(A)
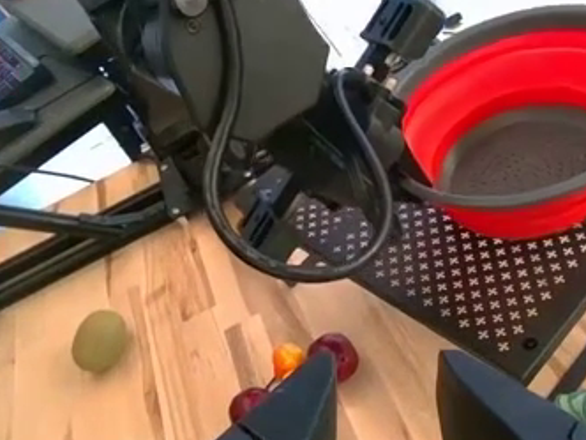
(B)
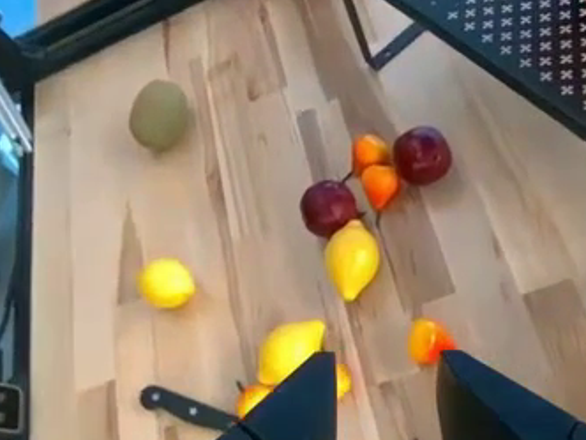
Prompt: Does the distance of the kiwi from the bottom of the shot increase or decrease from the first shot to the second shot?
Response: increase

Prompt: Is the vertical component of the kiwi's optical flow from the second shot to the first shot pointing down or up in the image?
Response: down

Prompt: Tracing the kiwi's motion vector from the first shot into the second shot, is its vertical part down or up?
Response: up

